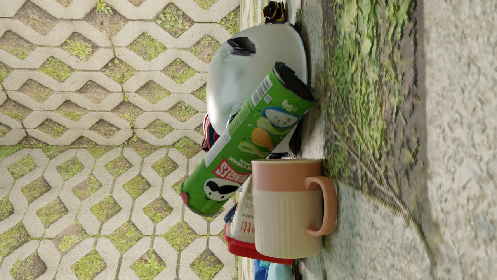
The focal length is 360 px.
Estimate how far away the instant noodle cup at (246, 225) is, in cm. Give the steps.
Opposite edges: (248, 177), (292, 264)
Physical size parallel to the image plane ≈ 14.9 cm
Apparent size = √((292 - 248)² + (264 - 177)²) = 97 px
Distance from the camera = focal length × physical size / apparent size = 360 × 14.9 / 97 = 55.3 cm
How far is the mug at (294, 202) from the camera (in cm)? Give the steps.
Opposite edges: (294, 159), (294, 258)
Physical size parallel to the image plane ≈ 11.3 cm
Apparent size = 258 - 159 = 99 px
Distance from the camera = focal length × physical size / apparent size = 360 × 11.3 / 99 = 41.1 cm
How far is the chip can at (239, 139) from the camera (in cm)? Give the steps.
Opposite edges: (298, 78), (192, 210)
Physical size parallel to the image plane ≈ 23.0 cm
Apparent size = √((298 - 192)² + (210 - 78)²) = 169 px
Distance from the camera = focal length × physical size / apparent size = 360 × 23.0 / 169 = 49.0 cm
